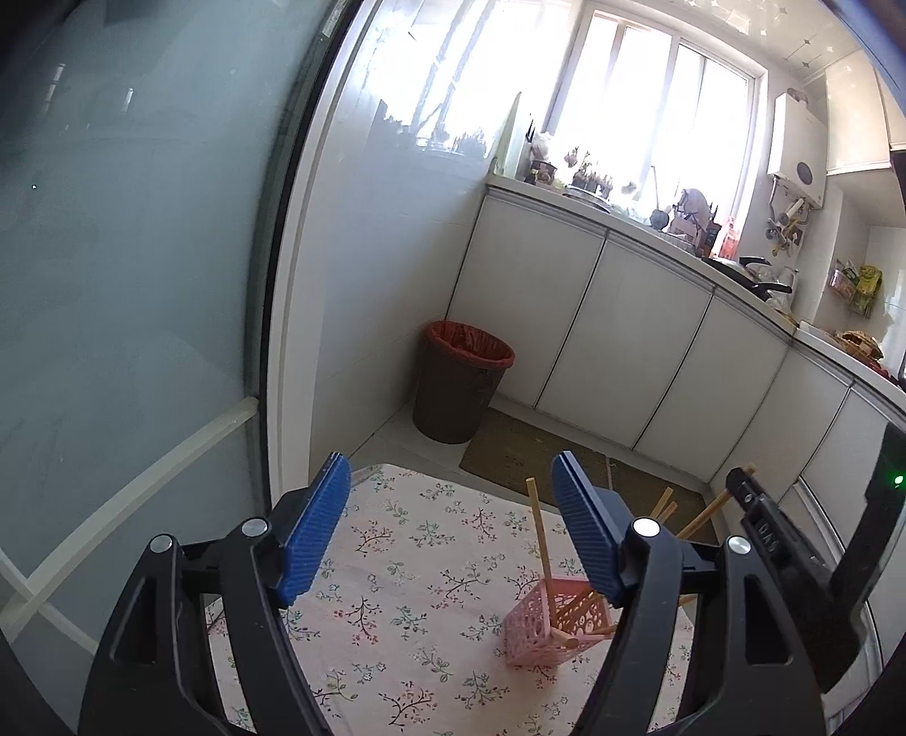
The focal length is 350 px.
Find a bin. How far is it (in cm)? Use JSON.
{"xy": [464, 361], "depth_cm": 88.6}
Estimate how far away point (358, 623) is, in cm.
28.2
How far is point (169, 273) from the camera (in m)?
0.15
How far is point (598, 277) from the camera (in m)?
0.97
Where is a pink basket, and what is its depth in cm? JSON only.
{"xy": [526, 624], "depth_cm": 27.6}
